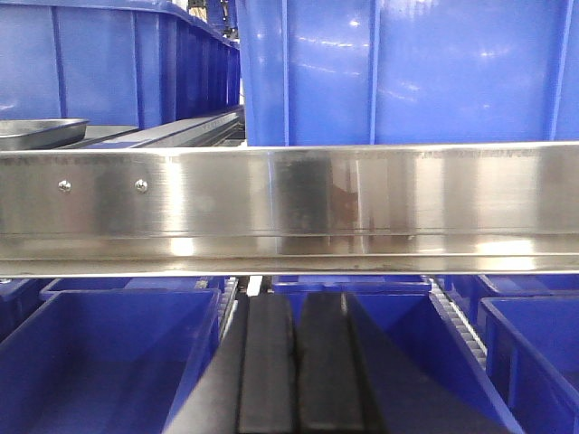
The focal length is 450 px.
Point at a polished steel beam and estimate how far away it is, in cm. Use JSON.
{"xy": [489, 207], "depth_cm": 33.0}
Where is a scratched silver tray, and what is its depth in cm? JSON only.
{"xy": [34, 133], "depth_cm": 39.0}
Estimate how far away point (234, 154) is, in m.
0.324
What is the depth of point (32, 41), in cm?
57.0
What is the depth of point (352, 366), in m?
0.087
